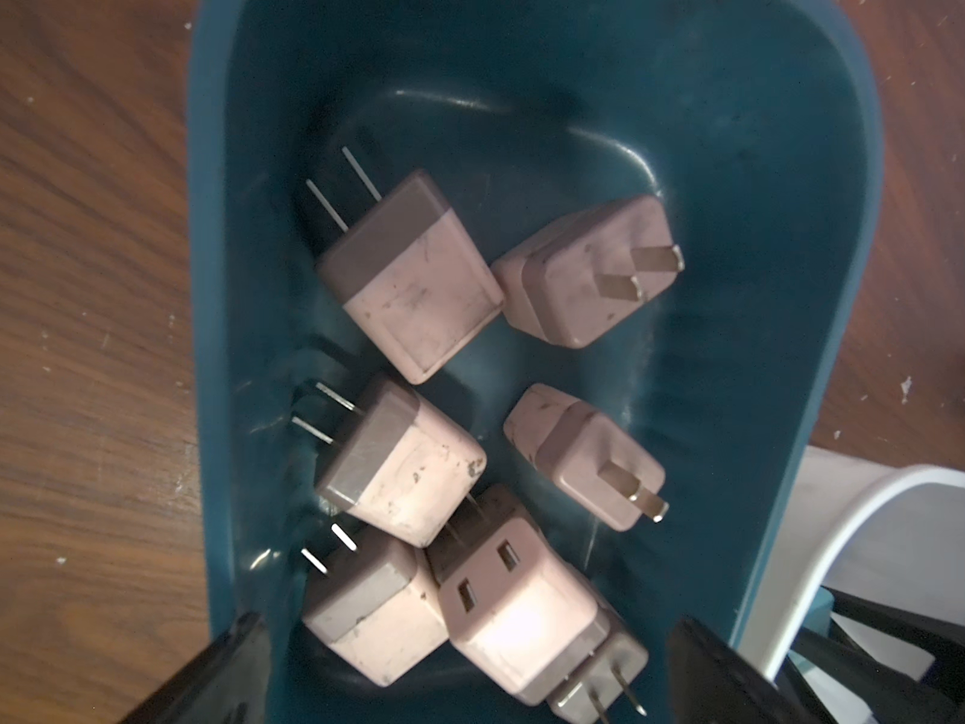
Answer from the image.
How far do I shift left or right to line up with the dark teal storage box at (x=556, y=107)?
For the fingers to line up with the dark teal storage box at (x=556, y=107), the hand should shift 31 millimeters to the right.

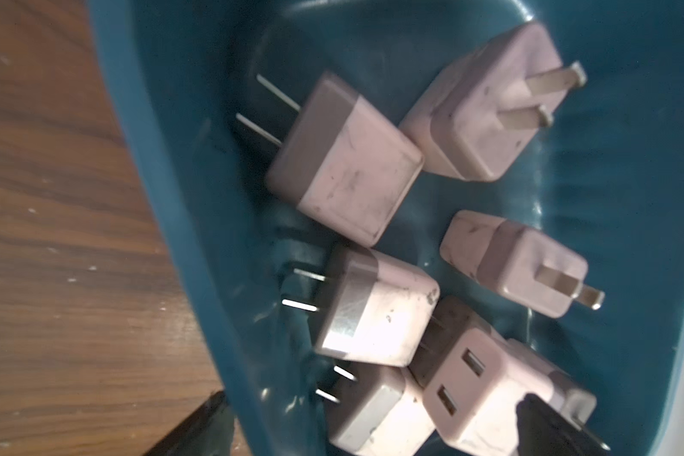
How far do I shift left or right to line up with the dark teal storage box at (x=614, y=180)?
For the fingers to line up with the dark teal storage box at (x=614, y=180), the hand should shift 106 millimeters to the right.

